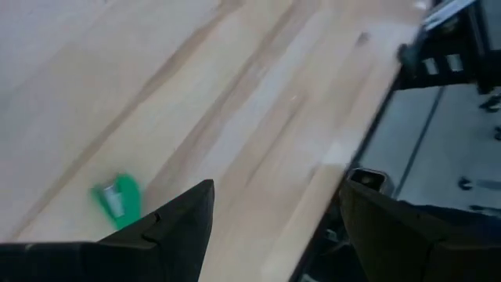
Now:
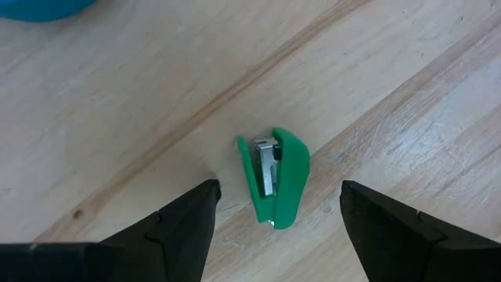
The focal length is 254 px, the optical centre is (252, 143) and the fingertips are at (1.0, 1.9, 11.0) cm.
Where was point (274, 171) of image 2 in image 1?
[120, 199]
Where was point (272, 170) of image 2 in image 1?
[119, 199]
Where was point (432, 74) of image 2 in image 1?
[209, 119]
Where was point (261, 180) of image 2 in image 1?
[111, 208]
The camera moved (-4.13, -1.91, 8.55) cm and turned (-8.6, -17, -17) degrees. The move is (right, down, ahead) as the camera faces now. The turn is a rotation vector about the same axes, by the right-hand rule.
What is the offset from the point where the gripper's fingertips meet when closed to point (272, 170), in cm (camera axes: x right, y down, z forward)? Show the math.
Same point in image 1: (119, 199)
Lens distortion: small
Corrected for the turn = (119, 199) rotated by (8.6, 17, 17) degrees = (201, 131)
Shift in x = 201 − 272 = -71 px
Pixels from centre = 201 − 252 = -51 px
Depth = (focal length × move right − pixels from centre × move ahead) ÷ shift = (254 × (-4.13) − (-51) × 8.55) ÷ (-71) = (-1049.02 − (-436.05)) ÷ (-71) = -612.97 ÷ (-71) = 8.6 cm
Right of the camera = (x − centre x) × depth ÷ focal length = (272 − 252) × 8.6 ÷ 254 = 0.7 cm
Down from the camera = (y − centre y) × depth ÷ focal length = (170 − 143) × 8.6 ÷ 254 = 0.9 cm
From the fingertips = (right, down, depth) − fingertips = (0.7, 0.9, 8.6) − (1.0, 1.9, 11.0) = (-0.3, -1.0, -2.4) cm
Between the fingers? maybe
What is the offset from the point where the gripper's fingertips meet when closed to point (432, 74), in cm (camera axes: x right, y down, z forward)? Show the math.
Same point in image 1: (209, 119)
Lens distortion: small
Corrected for the turn = (209, 119) rotated by (8.6, 17, 17) degrees = (299, 79)
Shift in x = 299 − 432 = -133 px
Pixels from centre = 299 − 252 = 47 px
Depth = (focal length × move right − pixels from centre × move ahead) ÷ shift = (254 × (-4.13) − 47 × 8.55) ÷ (-133) = (-1049.02 − 401.85) ÷ (-133) = -1450.87 ÷ (-133) = 10.9 cm
Right of the camera = (x − centre x) × depth ÷ focal length = (432 − 252) × 10.9 ÷ 254 = 7.7 cm
Down from the camera = (y − centre y) × depth ÷ focal length = (74 − 143) × 10.9 ÷ 254 = -3.0 cm
From the fingertips = (right, down, depth) − fingertips = (7.7, -3.0, 10.9) − (1.0, 1.9, 11.0) = (6.7, -4.9, -0.1) cm
Between the fingers? no
